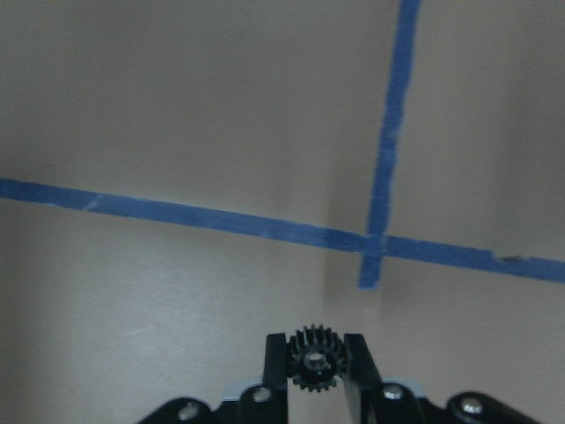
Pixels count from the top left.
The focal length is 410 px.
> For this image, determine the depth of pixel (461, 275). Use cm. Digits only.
19.4
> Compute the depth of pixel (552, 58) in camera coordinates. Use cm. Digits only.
18.5
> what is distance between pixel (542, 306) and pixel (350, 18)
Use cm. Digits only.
16.3
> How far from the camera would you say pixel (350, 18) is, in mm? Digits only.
190
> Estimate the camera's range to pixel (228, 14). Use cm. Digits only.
19.4
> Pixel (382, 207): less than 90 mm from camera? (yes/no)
no
